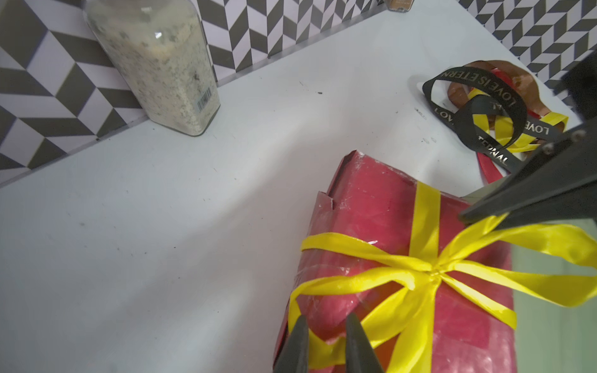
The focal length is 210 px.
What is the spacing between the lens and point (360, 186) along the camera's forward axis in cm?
13.9

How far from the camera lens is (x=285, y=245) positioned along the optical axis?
0.19 meters

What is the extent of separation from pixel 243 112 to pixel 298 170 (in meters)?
0.09

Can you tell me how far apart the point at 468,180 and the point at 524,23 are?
16.97 inches

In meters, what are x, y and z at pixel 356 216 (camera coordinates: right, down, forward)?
(0.037, 0.018, 0.130)

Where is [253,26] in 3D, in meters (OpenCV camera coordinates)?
(-0.050, -0.170, 0.252)

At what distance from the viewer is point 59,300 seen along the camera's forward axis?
0.509 ft

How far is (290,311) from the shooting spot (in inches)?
4.28

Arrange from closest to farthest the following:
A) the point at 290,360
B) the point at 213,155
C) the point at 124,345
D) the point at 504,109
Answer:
the point at 290,360 → the point at 124,345 → the point at 213,155 → the point at 504,109

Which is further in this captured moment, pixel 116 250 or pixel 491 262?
pixel 116 250

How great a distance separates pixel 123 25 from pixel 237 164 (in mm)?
116

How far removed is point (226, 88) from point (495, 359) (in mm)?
310

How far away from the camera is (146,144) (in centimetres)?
21.1

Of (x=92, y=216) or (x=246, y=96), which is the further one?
(x=246, y=96)

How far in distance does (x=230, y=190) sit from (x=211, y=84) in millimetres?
95

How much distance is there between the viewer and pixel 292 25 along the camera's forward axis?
285 millimetres

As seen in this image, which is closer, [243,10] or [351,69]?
[243,10]

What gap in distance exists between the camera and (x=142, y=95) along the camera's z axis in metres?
0.18

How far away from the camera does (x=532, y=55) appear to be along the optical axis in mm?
430

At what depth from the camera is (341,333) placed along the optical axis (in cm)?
9.6

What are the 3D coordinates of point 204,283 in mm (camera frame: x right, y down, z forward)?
(-74, 73, 172)

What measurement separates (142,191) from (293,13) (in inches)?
10.26

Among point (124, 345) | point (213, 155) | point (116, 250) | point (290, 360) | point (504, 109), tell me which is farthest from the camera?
point (504, 109)
